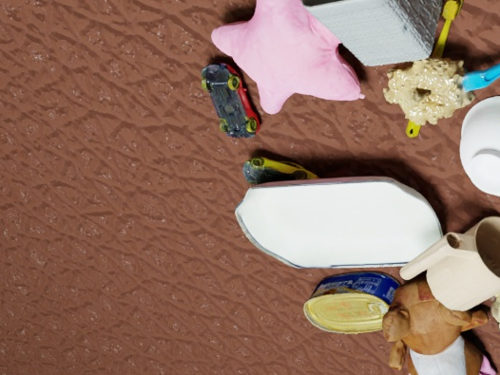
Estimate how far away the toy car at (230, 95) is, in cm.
107.1
